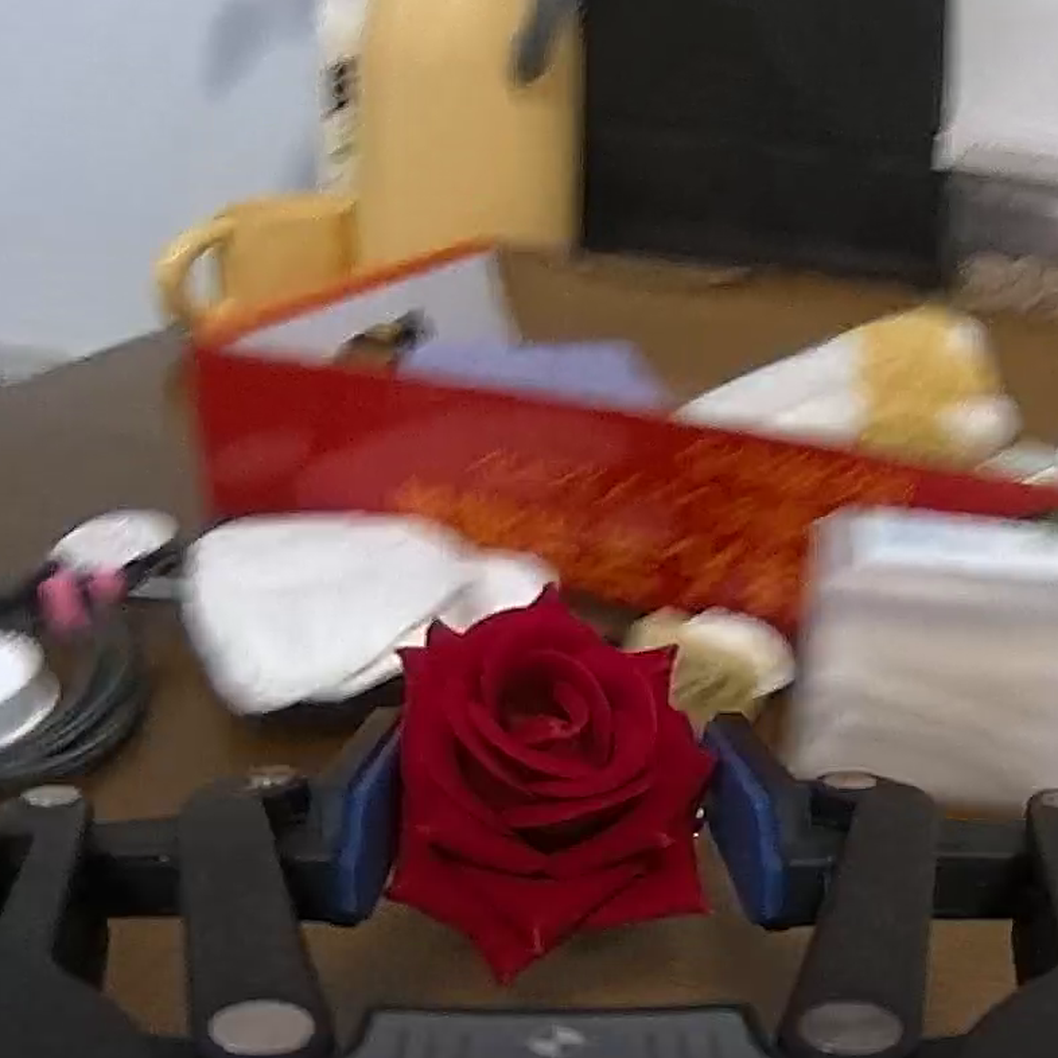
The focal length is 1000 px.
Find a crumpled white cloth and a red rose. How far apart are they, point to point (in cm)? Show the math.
Crumpled white cloth: at (345, 605), depth ≈ 26.2 cm
Red rose: at (547, 766), depth ≈ 11.4 cm
Offset across the image ≈ 5.6 cm
Depth offset = 26.2 − 11.4 = 14.8 cm
Distance = √(offset across the image² + depth offset²) = √(5.6² + 14.8²) = 15.8 cm
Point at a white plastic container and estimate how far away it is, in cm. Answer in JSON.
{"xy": [984, 652], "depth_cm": 20.6}
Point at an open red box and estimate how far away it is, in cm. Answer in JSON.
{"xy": [695, 490], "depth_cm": 26.9}
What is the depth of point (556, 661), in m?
0.125
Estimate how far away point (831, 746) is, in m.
0.227
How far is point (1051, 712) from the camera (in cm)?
20.3
